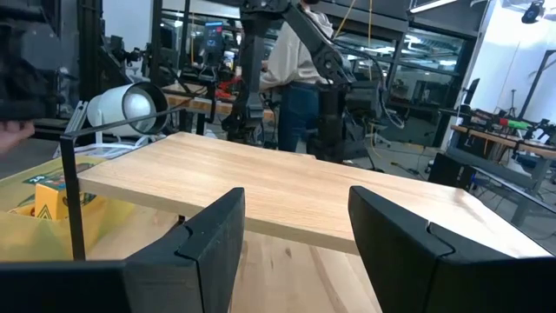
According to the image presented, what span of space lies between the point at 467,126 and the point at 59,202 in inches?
153.57

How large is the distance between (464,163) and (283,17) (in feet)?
9.74

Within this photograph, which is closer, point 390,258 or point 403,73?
point 390,258

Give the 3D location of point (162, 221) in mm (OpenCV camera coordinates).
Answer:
(-177, 102, 441)

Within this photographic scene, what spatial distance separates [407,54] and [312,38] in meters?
4.28

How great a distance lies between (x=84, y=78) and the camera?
63.9cm

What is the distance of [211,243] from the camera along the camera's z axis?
0.07 meters

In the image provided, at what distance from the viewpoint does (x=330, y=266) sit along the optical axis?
15.92 inches

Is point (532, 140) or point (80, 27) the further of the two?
point (532, 140)

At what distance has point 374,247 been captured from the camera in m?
0.09

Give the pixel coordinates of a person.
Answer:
[295, 60]

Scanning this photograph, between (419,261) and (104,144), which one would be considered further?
(104,144)

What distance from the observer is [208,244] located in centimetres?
6.4

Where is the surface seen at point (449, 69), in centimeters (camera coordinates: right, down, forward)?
(253.6, -126.3, 410.0)

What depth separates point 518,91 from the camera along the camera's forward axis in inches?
134.58

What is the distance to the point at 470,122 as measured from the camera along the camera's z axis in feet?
11.10

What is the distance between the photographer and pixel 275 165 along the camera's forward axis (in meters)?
0.35

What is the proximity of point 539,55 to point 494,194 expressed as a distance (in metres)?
1.76
